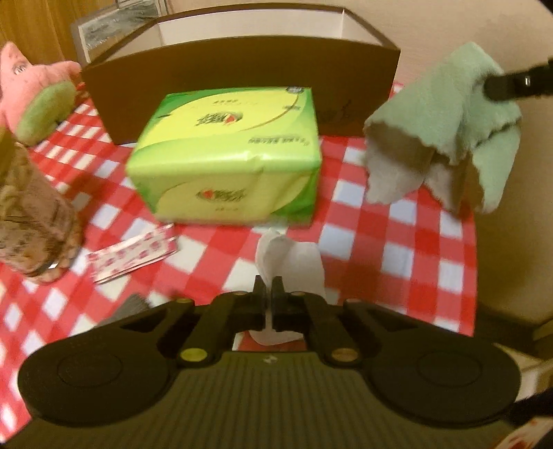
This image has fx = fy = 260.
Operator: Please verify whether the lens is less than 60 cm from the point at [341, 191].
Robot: Yep.
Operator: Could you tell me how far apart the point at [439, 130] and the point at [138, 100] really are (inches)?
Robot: 11.4 in.
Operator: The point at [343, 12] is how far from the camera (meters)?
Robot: 0.322 m.
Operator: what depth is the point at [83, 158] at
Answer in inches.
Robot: 11.1 in.
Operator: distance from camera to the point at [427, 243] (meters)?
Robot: 0.199 m.
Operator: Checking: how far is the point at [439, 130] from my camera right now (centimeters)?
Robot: 14.4 cm.
